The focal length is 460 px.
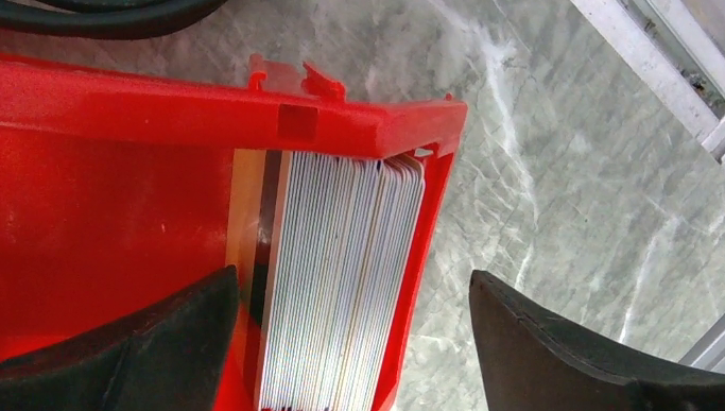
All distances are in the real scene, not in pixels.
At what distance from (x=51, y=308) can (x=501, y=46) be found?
186 mm

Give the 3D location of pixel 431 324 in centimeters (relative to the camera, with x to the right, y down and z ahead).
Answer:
(3.2, 5.5, 21.0)

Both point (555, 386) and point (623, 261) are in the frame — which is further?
point (623, 261)

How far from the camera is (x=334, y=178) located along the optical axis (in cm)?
11.2

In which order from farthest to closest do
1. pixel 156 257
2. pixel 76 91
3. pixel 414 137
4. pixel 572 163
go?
pixel 572 163 > pixel 156 257 > pixel 414 137 > pixel 76 91

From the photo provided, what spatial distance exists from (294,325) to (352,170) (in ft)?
0.156

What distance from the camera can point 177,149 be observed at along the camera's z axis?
153 millimetres

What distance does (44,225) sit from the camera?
5.95 inches

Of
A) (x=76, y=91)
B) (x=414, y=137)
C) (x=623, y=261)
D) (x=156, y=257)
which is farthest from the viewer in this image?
(x=623, y=261)

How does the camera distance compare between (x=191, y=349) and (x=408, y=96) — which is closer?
(x=191, y=349)

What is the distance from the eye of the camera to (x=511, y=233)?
0.659 feet

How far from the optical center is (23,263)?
6.06 inches

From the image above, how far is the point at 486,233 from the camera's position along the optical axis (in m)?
0.198

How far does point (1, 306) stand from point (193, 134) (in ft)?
0.427

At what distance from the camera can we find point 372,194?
4.54 inches

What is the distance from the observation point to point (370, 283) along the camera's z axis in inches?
4.93

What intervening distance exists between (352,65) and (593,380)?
12.6 cm

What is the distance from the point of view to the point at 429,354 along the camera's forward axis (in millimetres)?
216

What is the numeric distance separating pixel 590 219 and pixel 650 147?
1.57 inches

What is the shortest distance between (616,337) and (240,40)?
0.234m

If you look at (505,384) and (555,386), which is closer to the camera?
(555,386)

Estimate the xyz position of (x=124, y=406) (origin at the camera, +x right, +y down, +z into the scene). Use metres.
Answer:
(-0.042, 0.035, 0.080)

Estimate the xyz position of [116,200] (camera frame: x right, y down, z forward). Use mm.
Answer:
(-82, -2, 154)
